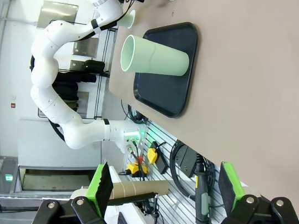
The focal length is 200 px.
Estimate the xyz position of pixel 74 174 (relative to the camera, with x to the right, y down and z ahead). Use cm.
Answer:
(-208.5, 171.7, 514.9)

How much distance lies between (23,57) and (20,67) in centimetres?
22.4

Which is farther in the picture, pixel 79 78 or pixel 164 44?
pixel 79 78

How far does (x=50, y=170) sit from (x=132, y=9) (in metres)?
5.109

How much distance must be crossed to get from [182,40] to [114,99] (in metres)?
3.502

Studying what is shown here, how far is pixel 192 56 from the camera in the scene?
492mm

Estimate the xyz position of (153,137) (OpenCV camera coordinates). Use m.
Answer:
(0.020, 0.117, 0.931)

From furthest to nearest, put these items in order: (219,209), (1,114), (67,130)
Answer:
1. (1,114)
2. (67,130)
3. (219,209)

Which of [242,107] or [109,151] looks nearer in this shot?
[242,107]

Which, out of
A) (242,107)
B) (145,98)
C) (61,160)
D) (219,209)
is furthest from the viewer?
(61,160)

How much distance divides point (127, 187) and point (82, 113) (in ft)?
12.793

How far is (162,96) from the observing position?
612 mm

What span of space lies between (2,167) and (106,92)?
3.038 metres

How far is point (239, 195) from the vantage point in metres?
0.096

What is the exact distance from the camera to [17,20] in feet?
10.341

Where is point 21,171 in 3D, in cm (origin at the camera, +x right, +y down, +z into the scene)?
(-328.1, 149.1, 426.1)

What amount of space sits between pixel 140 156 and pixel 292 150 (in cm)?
81.1

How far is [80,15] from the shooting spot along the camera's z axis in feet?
12.195

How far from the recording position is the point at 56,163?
448.3 centimetres

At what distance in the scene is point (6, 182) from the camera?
325.4 centimetres

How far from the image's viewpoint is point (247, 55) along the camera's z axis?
1.125ft

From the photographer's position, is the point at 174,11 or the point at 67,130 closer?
the point at 174,11

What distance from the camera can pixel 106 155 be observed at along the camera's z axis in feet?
14.495
